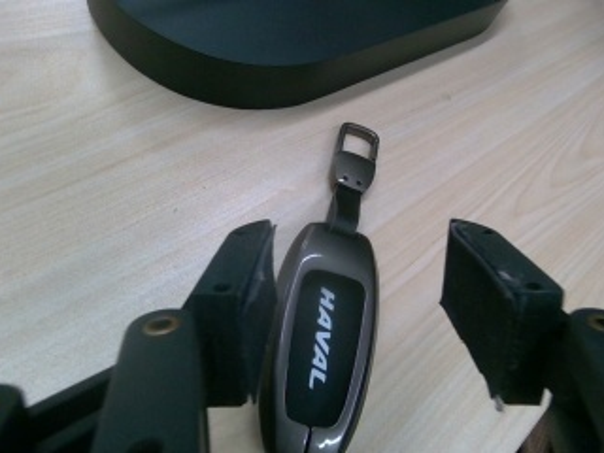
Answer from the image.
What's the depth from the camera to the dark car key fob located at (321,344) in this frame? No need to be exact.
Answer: The dark car key fob located at (321,344) sits about 6 in away.
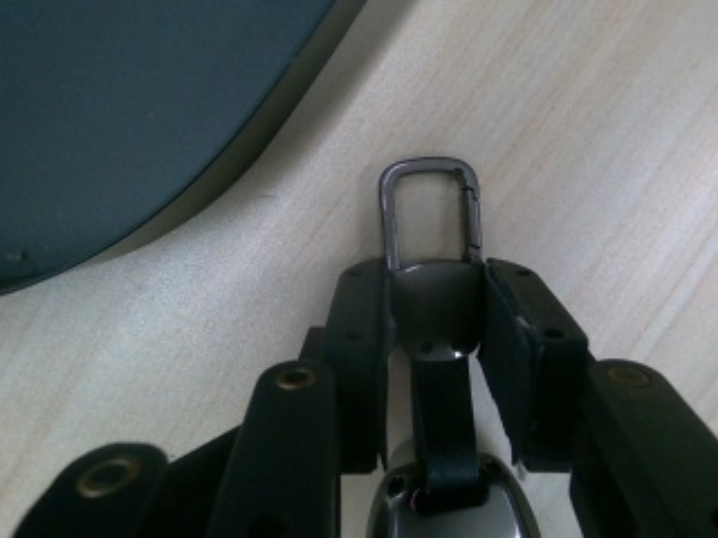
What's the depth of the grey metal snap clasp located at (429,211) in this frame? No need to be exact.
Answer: The grey metal snap clasp located at (429,211) sits about 4 in away.
